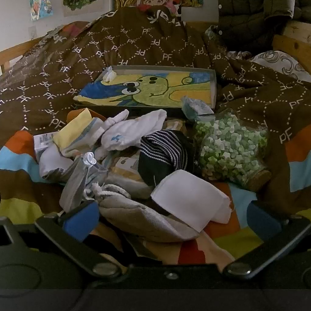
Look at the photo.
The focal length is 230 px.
How much distance separates the camera from the grey drawstring pouch at pixel [142, 218]? Tell me briefly. That's 28.0 centimetres.
Given the surface at [13, 38] and the frog drawing at pixel [151, 87], return the one farther from the camera. Tell me briefly. The surface at [13, 38] is the more distant one.
How distant is the black striped sock at pixel [163, 153] from the frog drawing at pixel [151, 87]? Tell me briefly. Looks like 37.7 centimetres.
